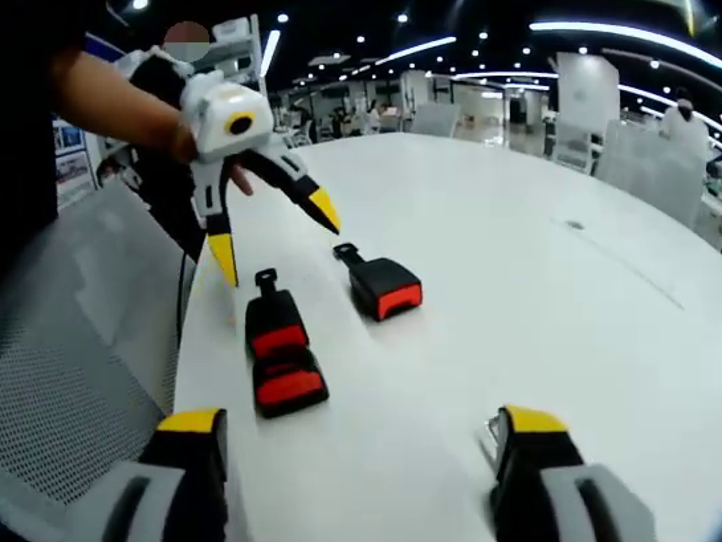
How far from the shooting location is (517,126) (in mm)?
4509

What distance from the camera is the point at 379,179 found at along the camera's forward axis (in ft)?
2.177

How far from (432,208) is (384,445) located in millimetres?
404

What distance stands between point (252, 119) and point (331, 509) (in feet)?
0.982

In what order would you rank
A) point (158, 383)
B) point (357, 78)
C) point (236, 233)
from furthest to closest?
point (357, 78) → point (236, 233) → point (158, 383)

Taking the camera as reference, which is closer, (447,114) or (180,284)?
(180,284)

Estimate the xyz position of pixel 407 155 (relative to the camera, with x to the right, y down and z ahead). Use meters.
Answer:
(0.165, -0.408, 0.925)

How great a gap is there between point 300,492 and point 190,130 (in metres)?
0.316

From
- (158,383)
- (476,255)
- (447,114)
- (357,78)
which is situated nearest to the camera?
(158,383)

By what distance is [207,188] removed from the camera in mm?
229

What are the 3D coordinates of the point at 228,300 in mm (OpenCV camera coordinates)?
(-154, 32, 299)

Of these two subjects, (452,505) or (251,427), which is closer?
(452,505)

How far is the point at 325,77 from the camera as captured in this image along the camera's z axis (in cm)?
525.5

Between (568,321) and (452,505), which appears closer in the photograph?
(452,505)

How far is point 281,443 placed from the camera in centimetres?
15.5

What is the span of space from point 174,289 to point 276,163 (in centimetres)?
22.1

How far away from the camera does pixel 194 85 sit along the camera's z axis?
183 millimetres

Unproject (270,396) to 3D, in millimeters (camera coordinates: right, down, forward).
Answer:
(-58, 81, 162)

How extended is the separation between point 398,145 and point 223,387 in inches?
47.83

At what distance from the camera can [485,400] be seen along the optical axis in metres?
0.168

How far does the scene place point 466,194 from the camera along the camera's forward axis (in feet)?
1.751

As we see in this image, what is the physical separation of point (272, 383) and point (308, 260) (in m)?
0.210

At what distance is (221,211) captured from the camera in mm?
231
